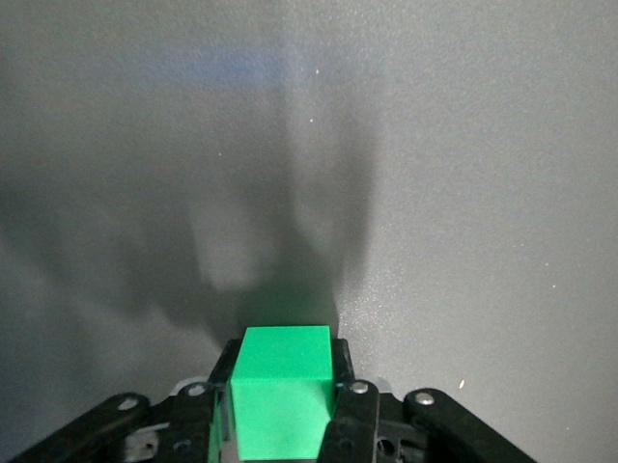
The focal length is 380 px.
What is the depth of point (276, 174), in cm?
13.8
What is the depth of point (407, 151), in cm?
13.9
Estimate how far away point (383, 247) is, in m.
0.151
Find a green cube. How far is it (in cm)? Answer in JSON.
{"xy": [282, 376], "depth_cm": 12.2}
